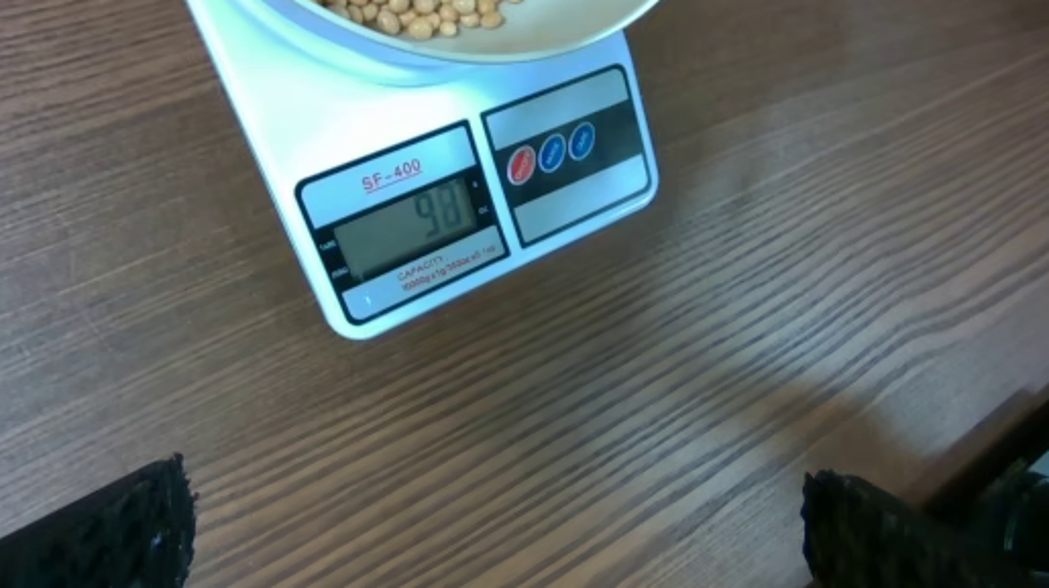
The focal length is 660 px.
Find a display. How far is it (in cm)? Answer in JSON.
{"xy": [394, 234], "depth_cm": 24.0}
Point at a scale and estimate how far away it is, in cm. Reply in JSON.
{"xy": [438, 178], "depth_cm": 24.4}
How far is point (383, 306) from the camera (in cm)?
24.3
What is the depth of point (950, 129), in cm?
39.0
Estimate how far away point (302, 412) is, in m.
0.248
